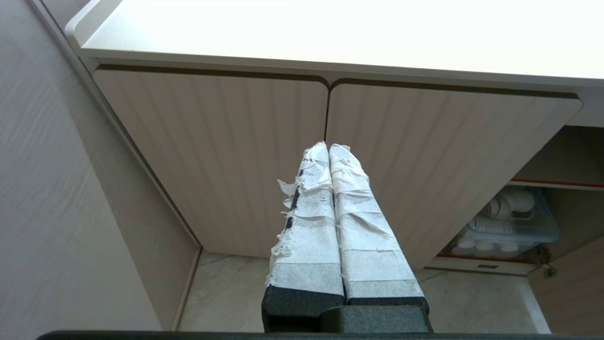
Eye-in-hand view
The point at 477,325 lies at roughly 1118 millimetres from the camera.
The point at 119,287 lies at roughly 749 millimetres from the camera.
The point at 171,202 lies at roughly 955 millimetres from the camera.
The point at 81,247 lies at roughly 614 millimetres from the camera.
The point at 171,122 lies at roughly 610 millimetres from the camera.
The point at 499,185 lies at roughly 680 millimetres from the camera.
